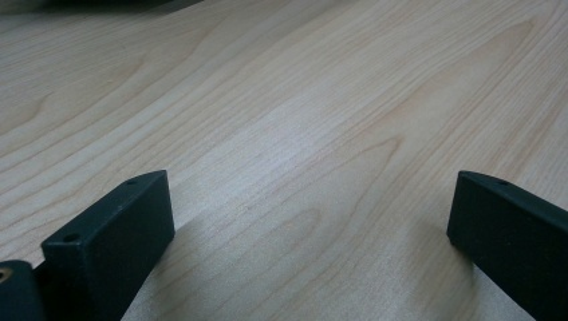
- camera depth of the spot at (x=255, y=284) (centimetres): 6.8
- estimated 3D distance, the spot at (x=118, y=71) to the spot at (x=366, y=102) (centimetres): 9.9
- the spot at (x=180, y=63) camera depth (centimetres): 12.0
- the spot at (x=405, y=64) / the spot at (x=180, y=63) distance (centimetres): 9.4
